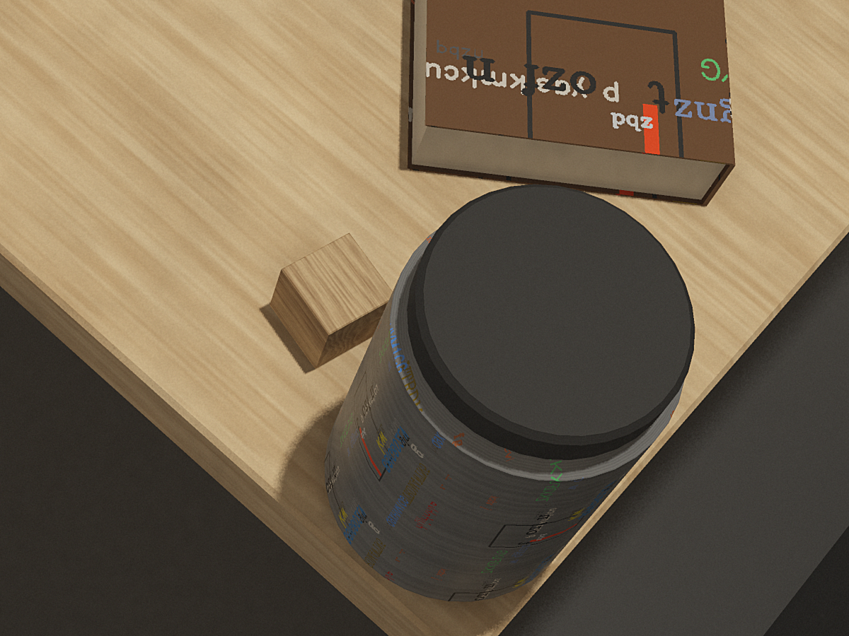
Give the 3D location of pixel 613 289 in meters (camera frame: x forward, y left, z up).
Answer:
(0.541, -0.054, 0.008)

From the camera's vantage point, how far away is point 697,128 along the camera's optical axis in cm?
70.6

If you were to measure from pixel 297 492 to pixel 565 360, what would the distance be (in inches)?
5.90

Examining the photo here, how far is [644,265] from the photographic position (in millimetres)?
547

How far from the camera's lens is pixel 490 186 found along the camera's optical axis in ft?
2.34

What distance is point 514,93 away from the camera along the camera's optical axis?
69.5 centimetres

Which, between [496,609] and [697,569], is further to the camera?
[697,569]

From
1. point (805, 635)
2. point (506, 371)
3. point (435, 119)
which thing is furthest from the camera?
point (805, 635)

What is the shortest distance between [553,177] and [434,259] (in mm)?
193

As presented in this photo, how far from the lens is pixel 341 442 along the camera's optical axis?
61.3cm

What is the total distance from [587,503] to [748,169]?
0.23m

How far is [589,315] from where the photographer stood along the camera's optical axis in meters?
0.54

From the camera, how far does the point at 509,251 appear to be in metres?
0.54

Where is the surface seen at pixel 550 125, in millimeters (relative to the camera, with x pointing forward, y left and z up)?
(692, -46, 71)

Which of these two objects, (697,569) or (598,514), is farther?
(697,569)

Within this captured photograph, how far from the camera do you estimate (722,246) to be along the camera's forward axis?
72.4 centimetres

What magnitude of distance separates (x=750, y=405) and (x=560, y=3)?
1.06 metres
